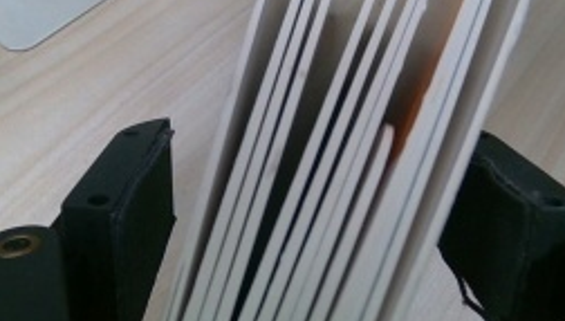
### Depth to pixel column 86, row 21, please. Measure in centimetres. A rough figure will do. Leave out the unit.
21

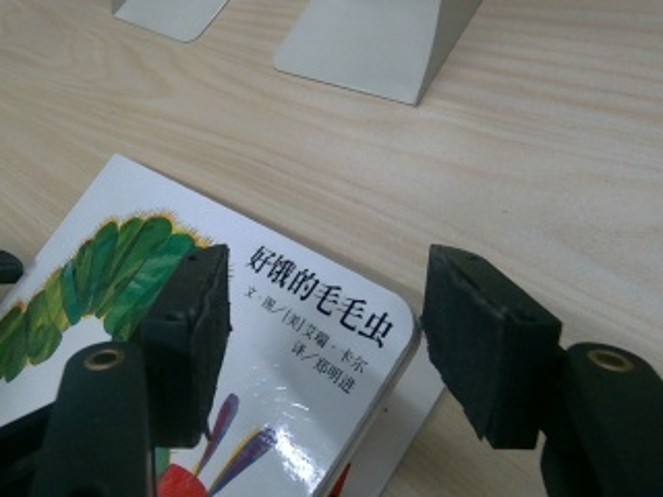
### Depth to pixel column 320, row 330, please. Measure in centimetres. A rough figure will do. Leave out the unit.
16

